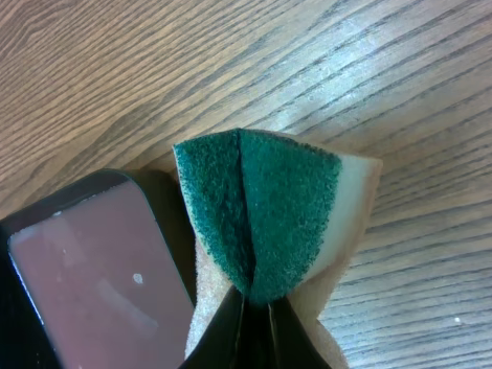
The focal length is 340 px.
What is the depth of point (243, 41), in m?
0.192
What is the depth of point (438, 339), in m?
0.189
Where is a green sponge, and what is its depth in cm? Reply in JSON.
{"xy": [259, 179], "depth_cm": 8.6}
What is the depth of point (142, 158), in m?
0.227
